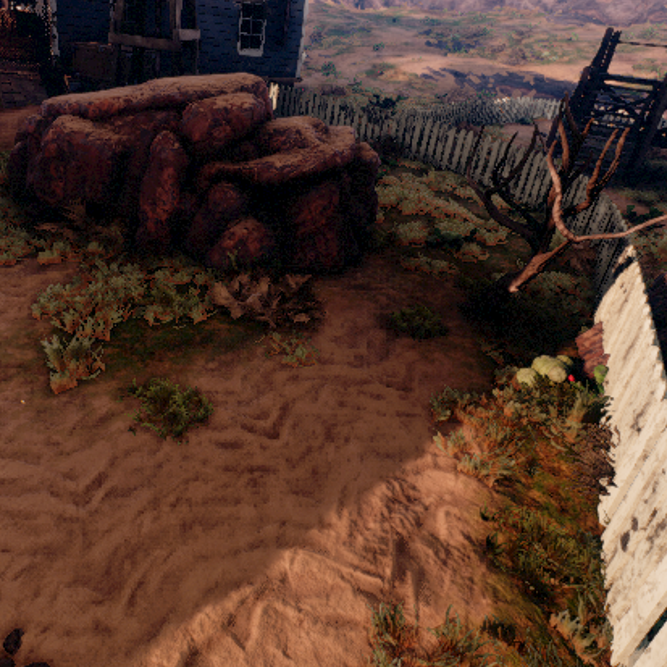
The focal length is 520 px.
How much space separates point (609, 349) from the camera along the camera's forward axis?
5.40 meters

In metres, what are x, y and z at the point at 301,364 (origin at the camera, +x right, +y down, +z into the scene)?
(-0.33, 0.26, 4.87)

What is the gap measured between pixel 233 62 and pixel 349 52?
22395 mm

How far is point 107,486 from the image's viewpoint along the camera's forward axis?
334 centimetres

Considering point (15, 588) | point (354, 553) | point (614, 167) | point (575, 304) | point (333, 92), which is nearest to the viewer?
point (15, 588)

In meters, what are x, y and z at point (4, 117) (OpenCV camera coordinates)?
(-7.55, -4.95, 10.54)

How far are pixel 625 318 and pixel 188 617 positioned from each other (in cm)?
451

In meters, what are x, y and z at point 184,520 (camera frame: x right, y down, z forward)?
(-0.95, 1.15, 3.28)

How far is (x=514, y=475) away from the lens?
4.15 metres

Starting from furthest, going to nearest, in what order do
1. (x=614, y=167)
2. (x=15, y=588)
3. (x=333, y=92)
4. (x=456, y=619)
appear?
(x=333, y=92)
(x=614, y=167)
(x=456, y=619)
(x=15, y=588)

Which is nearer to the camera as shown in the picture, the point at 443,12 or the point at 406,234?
the point at 406,234

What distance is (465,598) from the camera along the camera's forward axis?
325cm

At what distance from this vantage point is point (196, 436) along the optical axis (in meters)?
3.86

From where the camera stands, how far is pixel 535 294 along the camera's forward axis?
699 centimetres

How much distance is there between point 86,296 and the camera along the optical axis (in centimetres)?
494

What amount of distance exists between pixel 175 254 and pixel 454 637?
4.95 metres

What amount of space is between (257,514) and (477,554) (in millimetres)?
1386

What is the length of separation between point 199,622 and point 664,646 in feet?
7.02

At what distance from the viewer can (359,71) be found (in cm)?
3142

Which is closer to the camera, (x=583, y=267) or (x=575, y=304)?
(x=575, y=304)

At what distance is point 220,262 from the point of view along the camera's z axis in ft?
19.8

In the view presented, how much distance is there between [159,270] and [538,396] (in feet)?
13.5

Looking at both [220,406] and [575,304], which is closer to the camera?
[220,406]
